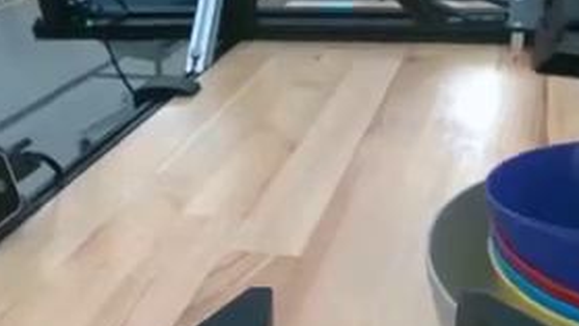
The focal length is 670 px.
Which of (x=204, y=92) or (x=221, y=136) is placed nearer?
(x=221, y=136)

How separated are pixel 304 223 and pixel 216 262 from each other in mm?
66

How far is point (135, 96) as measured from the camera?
0.662 m

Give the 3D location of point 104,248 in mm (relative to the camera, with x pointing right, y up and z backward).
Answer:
(-116, -54, -425)

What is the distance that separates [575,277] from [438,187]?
0.751 ft

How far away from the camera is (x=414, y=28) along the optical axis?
2.502 ft

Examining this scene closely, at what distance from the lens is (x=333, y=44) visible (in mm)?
782

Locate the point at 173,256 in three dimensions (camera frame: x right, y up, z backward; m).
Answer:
(-0.070, -0.057, -0.411)

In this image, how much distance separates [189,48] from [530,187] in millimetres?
510

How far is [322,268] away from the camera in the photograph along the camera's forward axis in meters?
0.386

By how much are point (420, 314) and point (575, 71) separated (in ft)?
0.460

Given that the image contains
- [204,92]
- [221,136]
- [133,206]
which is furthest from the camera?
[204,92]

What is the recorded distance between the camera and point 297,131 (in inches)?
22.28

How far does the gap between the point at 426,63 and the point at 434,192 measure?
0.272 meters

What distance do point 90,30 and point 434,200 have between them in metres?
0.626

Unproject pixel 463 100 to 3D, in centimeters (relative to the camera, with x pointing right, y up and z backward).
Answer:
(15.6, 5.5, -59.8)

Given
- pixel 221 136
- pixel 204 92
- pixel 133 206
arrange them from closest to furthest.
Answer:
pixel 133 206 < pixel 221 136 < pixel 204 92

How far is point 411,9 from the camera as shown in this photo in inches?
29.69

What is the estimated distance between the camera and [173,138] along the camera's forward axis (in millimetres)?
574

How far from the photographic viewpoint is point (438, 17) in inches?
29.55

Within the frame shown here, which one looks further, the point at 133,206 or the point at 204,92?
the point at 204,92

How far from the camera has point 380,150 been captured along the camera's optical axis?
1.705 feet
